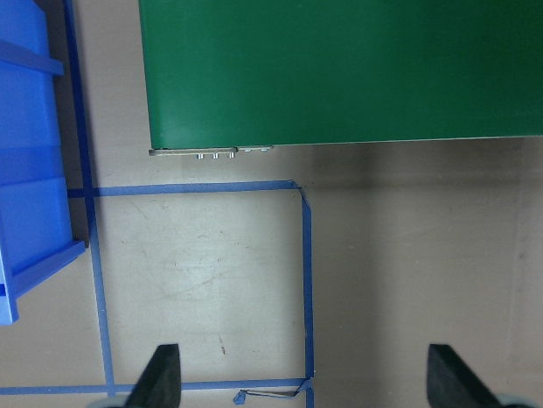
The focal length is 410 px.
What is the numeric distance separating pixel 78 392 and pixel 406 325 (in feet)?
1.314

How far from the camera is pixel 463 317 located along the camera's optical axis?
0.472m

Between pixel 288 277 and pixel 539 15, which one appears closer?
pixel 539 15

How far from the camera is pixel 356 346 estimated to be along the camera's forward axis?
478 millimetres

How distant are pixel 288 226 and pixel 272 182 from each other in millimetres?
52

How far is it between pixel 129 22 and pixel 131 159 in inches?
5.56

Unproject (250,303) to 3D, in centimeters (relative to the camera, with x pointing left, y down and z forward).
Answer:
(2.4, 11.5, 47.0)

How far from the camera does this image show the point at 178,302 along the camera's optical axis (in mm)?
470

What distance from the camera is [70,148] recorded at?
0.442m

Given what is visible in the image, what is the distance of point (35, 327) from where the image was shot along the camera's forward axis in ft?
1.558

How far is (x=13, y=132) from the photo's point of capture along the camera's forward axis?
35.8cm

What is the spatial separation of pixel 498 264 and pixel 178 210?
370 millimetres

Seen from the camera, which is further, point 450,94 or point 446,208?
point 446,208

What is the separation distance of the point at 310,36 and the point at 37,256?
32.5cm

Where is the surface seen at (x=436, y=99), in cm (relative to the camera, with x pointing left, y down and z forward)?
(-14.9, -9.4, 36.4)

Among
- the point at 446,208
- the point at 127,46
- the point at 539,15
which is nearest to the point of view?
the point at 539,15

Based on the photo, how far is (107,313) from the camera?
18.60 inches

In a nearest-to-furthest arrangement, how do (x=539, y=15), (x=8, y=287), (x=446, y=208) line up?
1. (x=8, y=287)
2. (x=539, y=15)
3. (x=446, y=208)

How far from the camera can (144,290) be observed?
0.468 meters

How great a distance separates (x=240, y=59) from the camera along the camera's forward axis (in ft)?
1.186

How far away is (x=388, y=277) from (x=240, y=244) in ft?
0.574

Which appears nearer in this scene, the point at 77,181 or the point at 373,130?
the point at 373,130

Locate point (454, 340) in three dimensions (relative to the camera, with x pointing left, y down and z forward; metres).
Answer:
(-0.217, 0.161, 0.477)
